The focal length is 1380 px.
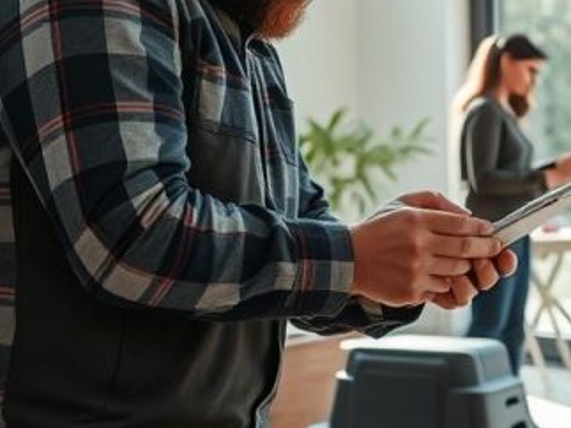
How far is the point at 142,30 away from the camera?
41.3 inches

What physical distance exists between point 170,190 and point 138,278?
0.07 m

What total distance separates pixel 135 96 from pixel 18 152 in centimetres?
11

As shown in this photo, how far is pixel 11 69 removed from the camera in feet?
3.50

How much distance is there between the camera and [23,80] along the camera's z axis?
3.45 feet

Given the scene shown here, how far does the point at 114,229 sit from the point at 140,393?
0.21 metres

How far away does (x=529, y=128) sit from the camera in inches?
282

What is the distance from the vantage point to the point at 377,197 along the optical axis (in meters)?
7.45

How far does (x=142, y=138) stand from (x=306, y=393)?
3557mm

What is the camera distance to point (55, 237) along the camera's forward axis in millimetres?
1123

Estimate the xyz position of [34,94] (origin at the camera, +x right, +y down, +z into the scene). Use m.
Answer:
(-0.18, -0.09, 1.04)

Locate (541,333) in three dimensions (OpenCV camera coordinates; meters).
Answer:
(1.30, 0.61, 6.96)

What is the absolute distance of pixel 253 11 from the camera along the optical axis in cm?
121

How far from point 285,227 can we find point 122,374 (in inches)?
7.5

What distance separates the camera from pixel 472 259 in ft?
3.71

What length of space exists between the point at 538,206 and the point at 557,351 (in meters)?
5.74

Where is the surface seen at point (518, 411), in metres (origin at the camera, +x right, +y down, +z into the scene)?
(0.61, 0.52, 3.62)

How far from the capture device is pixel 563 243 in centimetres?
552
